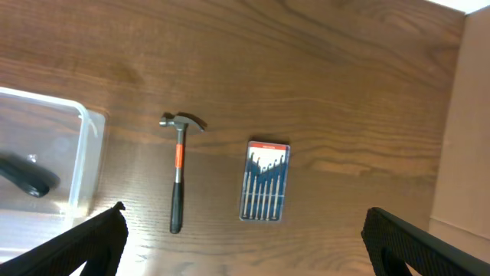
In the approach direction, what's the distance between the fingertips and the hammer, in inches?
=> about 11.1 inches
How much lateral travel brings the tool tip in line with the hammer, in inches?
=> left 3.9 inches
